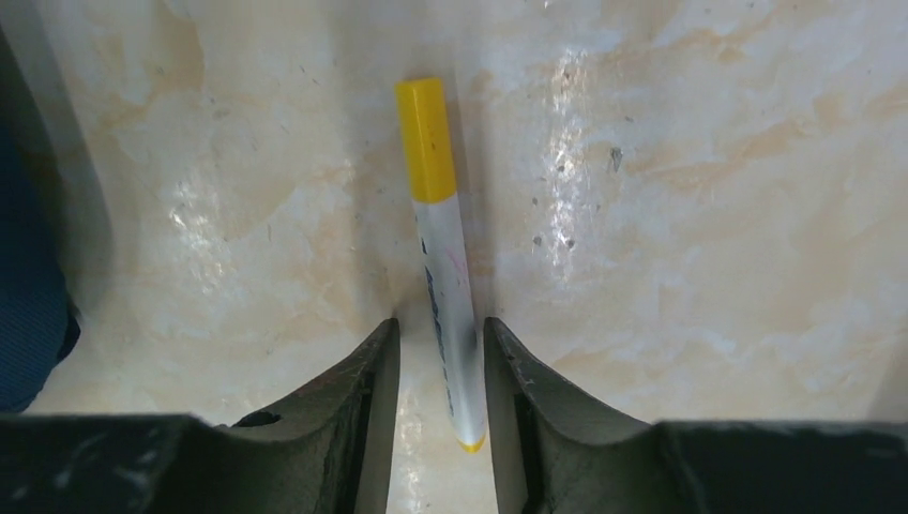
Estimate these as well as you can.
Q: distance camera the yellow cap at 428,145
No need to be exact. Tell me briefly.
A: Seen from the camera, the yellow cap at 428,145 lies at a depth of 12 cm.
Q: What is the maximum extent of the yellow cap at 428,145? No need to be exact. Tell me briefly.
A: The estimated length of the yellow cap at 428,145 is 3 cm.
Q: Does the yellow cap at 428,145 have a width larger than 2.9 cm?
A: no
